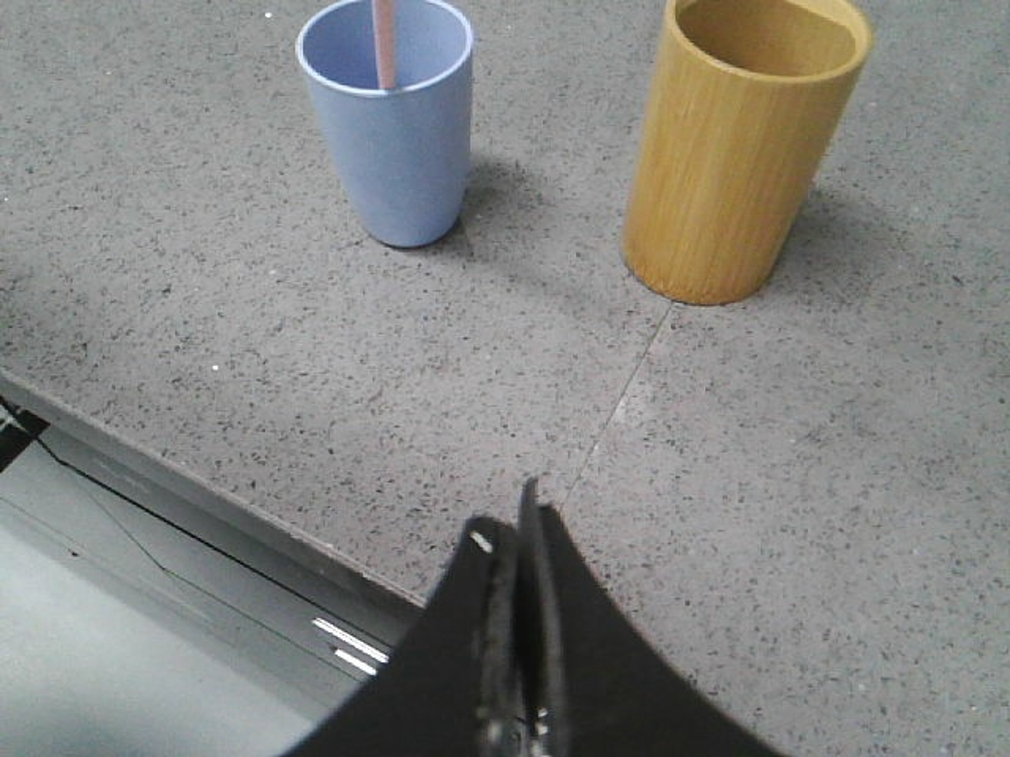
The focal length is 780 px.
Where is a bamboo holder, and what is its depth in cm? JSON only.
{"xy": [755, 78], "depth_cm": 29.0}
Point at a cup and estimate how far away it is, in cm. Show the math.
Position in the image: (398, 142)
Edges: (321, 123), (469, 123)
Span in the image = 469 - 321 = 148 px
Actual span ≈ 6.8 cm
Depth = focal length · actual span / span in the image = 780 · 6.8 / 148 = 35.8 cm
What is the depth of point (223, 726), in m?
1.009
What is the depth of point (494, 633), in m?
0.082
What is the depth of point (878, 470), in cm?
34.0
